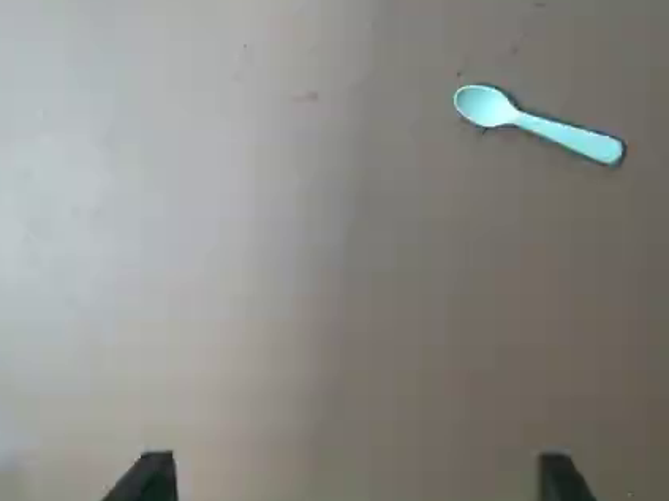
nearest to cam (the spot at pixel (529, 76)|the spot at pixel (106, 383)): the spot at pixel (529, 76)
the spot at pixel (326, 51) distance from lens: 53.6 centimeters
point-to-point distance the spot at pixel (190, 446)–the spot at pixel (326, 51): 41.7 centimeters
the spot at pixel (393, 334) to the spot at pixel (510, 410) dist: 14.0 centimeters
